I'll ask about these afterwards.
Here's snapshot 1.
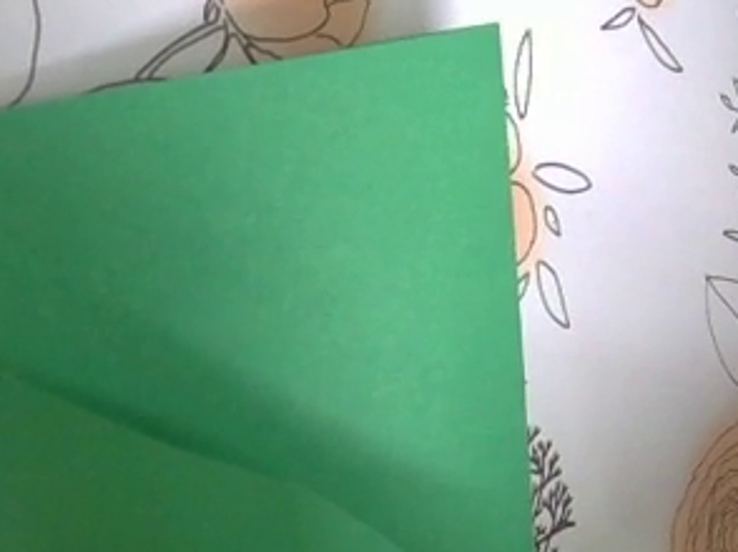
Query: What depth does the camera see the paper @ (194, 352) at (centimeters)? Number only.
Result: 9
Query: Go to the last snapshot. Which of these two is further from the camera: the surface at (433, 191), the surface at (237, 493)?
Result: surface at (433, 191)
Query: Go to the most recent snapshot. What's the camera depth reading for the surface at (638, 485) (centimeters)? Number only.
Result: 14
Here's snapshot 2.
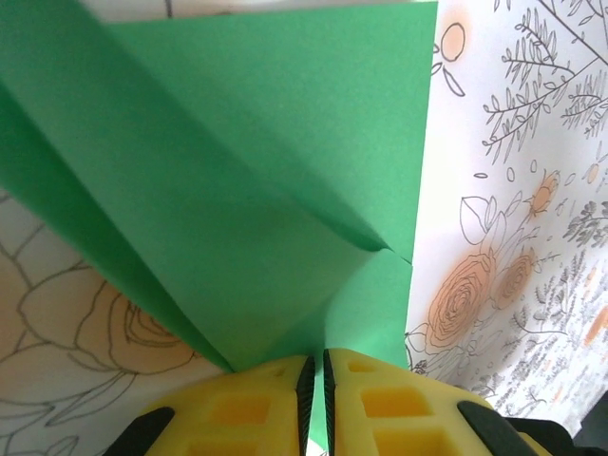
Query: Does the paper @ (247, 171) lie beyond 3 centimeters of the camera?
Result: Yes.
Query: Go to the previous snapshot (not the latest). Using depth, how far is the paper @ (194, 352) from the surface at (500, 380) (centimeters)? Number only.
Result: 4
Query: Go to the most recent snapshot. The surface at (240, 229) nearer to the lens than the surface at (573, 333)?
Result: Yes.
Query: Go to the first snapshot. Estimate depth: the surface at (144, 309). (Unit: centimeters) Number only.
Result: 9
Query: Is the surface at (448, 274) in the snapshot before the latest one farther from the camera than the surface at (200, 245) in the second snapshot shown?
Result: Yes.
